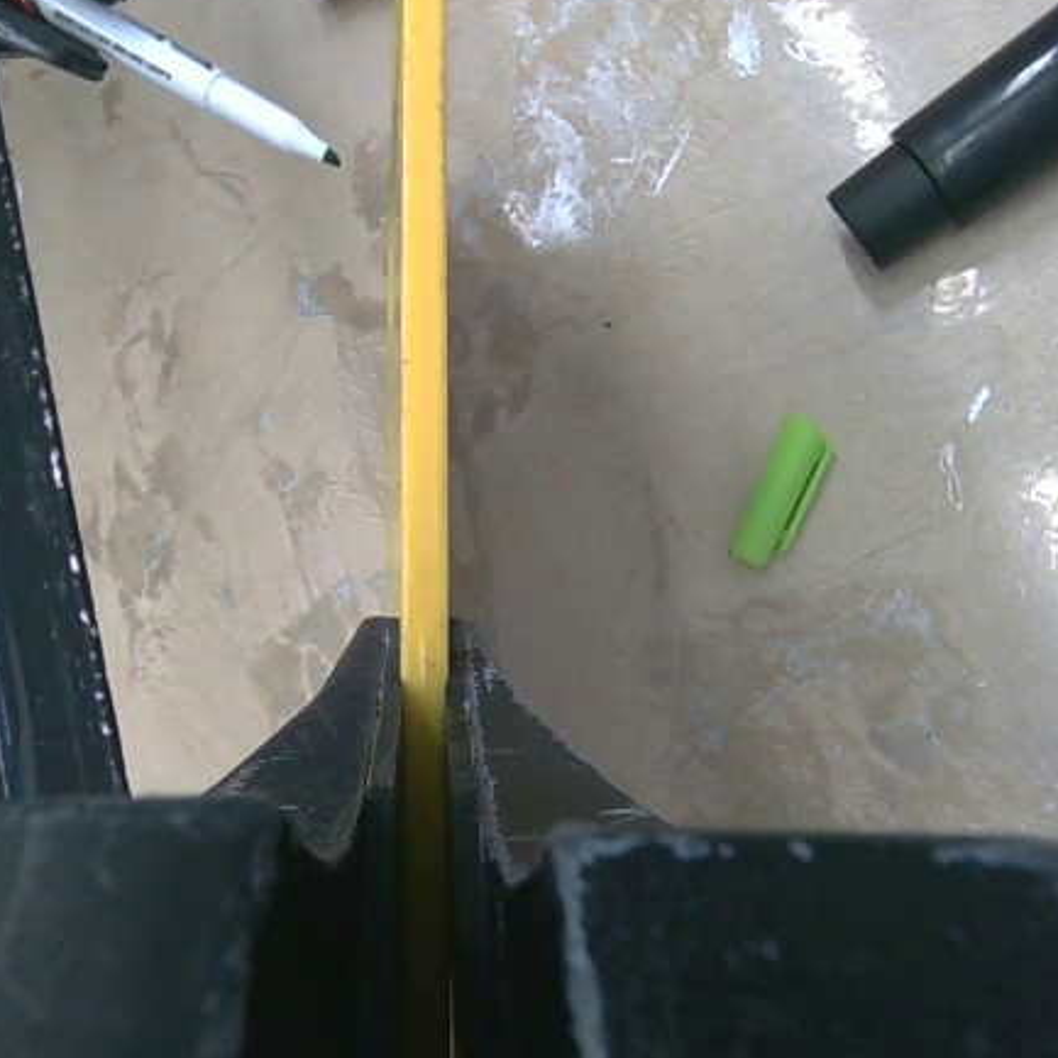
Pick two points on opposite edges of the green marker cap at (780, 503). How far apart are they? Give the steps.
Actual size: about 4.1 cm
Edge pixels: (753, 565), (816, 424)
Size in the image = sqrt((816 - 753)^2 + (565 - 424)^2) = 154 px
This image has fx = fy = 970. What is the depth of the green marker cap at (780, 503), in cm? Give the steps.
Depth = focal length * actual size / size in the image = 970 * 4.1 / 154 = 25.8 cm
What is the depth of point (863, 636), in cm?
25.0
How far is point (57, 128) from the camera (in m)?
0.445
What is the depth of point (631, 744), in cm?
27.9
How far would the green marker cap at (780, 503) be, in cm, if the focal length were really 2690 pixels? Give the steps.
Depth = focal length * actual size / size in the image = 2690 * 4.1 / 154 = 71.6 cm
